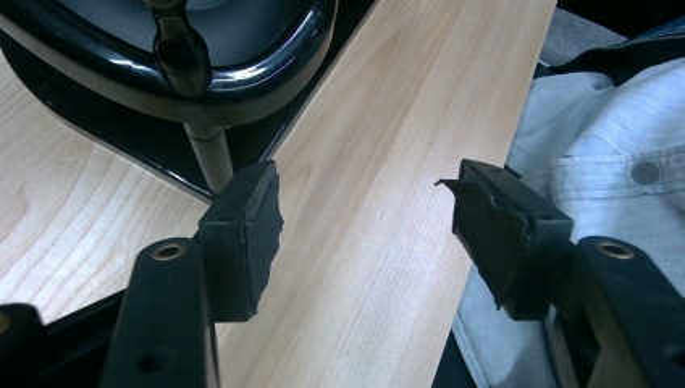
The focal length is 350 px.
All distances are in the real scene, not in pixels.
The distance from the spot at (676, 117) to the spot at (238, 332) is 33.2 centimeters.
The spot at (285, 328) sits 19.5 centimeters from the camera.
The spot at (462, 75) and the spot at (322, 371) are 24.6 centimeters apart.
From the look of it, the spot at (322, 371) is 19.1 centimeters from the camera.
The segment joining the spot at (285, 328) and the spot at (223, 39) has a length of 14.9 centimeters.
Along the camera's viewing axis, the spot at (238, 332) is 19.1 centimeters out.
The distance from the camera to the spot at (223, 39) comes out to 13.5 centimeters.
